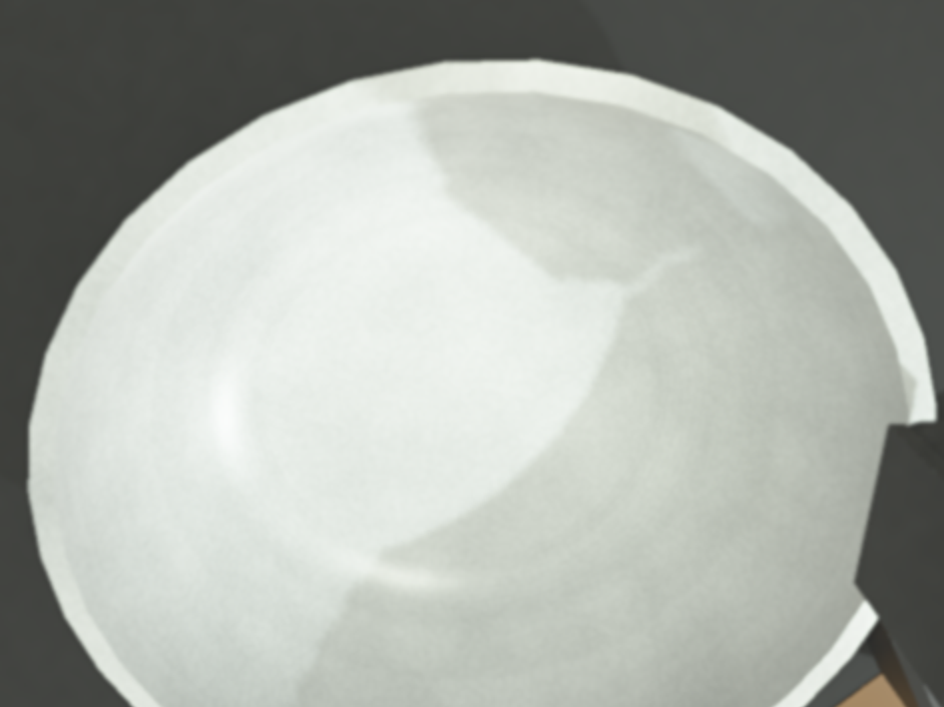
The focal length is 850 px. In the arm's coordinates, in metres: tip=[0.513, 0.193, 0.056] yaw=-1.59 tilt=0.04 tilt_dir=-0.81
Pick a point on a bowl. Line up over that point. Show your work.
Bowl: at (475, 426)
Going straight down, the gripper lands at: (401, 390)
Error right in the image ~ 0.011 m
Error up in the image ~ -0.007 m
Image right, in the arm's axes = (cos(yaw), sin(yaw)) = (cos(-1.59), sin(-1.59)) = (-0.019, -1.000)
Image up, in the arm's axes = (-sin(yaw), cos(yaw)) = (1.000, -0.019)
Move = error right * image right + error up * image up = 0.011 * (-0.019, -1.000) + (-0.007) * (1.000, -0.019) = (-0.007, -0.011) m
Goal = tip + move = (0.513, 0.193) + (-0.007, -0.011) = (0.506, 0.182) m
Distance to move = sqrt((-0.007)**2 + (-0.011)**2) = 0.013 m
Lined up before the move (within 0.02 m)? 0.013 < 0.02, so yes
